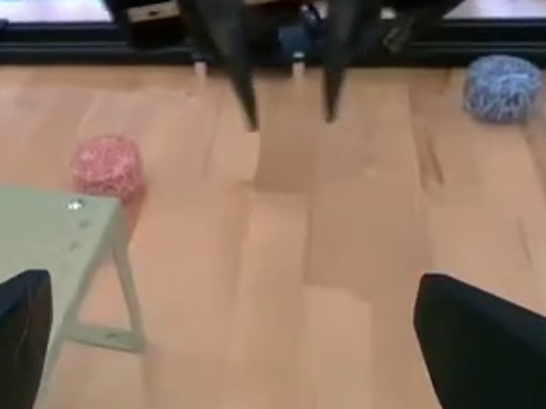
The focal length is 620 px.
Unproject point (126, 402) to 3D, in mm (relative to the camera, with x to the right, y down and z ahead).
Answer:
(-97, 130, 396)

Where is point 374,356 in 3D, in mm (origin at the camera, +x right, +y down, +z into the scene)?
(66, 102, 427)

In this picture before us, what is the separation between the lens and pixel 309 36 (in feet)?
2.24

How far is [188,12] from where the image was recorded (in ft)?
1.05

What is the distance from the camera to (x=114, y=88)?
66.8cm

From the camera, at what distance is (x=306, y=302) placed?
459 millimetres

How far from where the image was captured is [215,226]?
0.52 m

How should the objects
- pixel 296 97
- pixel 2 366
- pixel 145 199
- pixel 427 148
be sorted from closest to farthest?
pixel 2 366
pixel 145 199
pixel 427 148
pixel 296 97

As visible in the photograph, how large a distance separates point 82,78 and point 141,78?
7.1 cm

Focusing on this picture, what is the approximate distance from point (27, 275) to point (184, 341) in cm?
34.6

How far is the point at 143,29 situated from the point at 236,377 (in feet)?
0.76

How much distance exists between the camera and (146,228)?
0.51 metres

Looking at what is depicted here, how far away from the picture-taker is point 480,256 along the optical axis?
49.4 centimetres

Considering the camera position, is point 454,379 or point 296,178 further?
point 296,178

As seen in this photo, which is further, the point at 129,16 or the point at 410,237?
the point at 410,237

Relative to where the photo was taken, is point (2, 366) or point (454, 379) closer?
point (2, 366)

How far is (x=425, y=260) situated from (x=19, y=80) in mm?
492

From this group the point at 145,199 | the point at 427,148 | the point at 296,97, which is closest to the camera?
the point at 145,199

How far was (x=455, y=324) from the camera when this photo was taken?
9.9cm

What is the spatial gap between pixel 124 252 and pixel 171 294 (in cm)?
11.1

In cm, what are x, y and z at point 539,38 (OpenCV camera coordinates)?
(27.9, -17.7, 69.8)

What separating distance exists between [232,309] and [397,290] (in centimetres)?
12.1

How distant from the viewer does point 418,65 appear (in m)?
0.69
